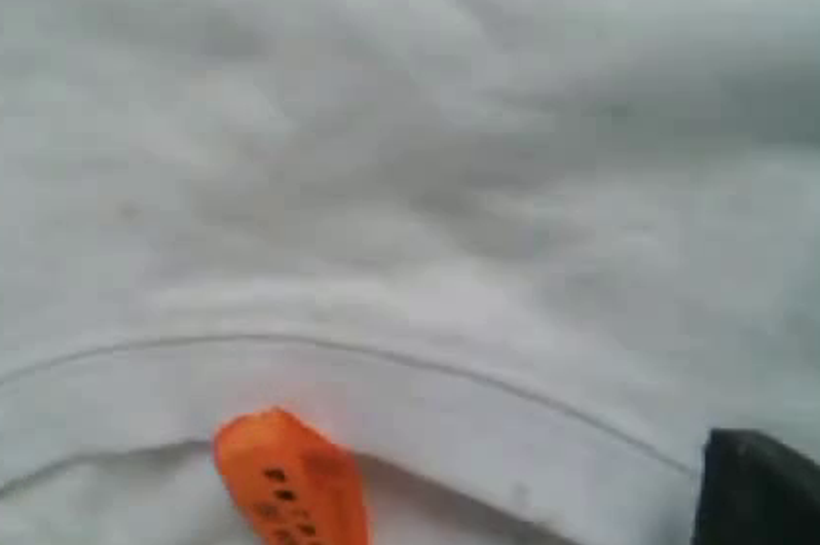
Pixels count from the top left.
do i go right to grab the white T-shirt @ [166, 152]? No.
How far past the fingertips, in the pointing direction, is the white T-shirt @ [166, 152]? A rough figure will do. 0.05 m.
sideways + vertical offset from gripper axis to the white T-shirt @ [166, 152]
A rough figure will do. Left by 0.02 m / up by 0.03 m.
